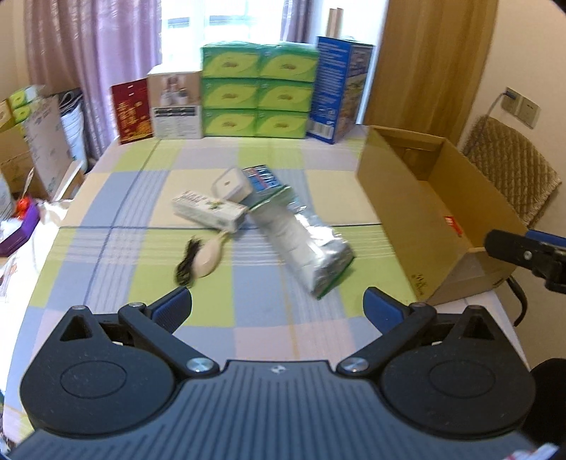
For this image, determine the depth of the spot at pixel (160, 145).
59.3 centimeters

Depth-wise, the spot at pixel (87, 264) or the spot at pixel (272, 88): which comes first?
The spot at pixel (87, 264)

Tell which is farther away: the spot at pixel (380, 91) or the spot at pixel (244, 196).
The spot at pixel (380, 91)

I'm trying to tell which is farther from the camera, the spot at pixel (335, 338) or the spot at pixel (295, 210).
The spot at pixel (295, 210)

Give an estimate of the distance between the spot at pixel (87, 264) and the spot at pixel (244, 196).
28.8 centimeters

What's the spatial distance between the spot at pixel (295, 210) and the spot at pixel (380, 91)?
60.0 centimeters

